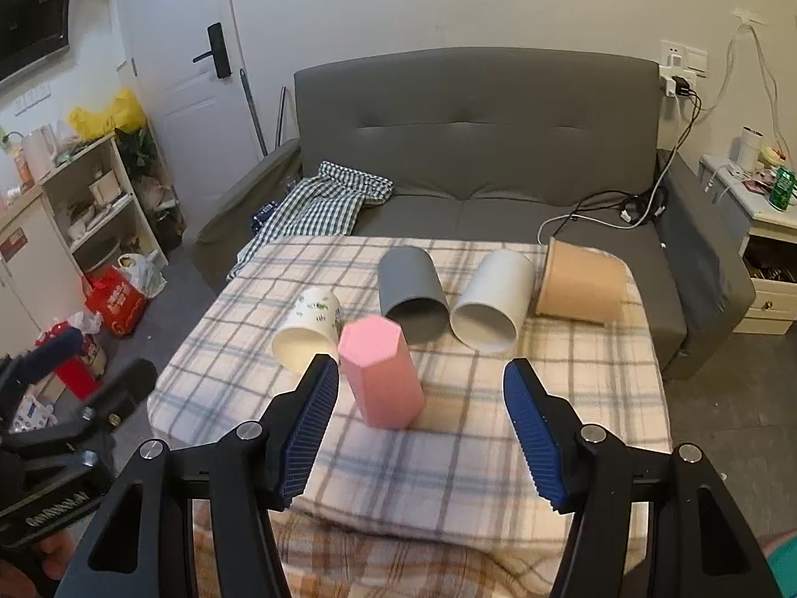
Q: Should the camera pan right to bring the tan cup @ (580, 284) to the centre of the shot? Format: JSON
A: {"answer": "yes"}
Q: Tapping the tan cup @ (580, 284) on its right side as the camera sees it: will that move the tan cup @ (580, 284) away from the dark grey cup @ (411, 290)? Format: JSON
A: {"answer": "no"}
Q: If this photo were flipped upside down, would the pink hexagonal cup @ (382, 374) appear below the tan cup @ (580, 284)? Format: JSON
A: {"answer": "no"}
